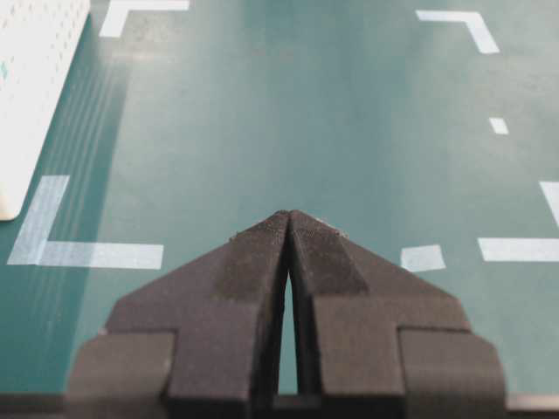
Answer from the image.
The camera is 0.26 m above the tabletop.
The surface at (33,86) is 0.04 m above the tabletop.
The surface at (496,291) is 0.00 m above the tabletop.
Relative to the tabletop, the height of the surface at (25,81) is 0.05 m.
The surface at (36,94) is 0.03 m above the tabletop.
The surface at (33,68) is 0.05 m above the tabletop.
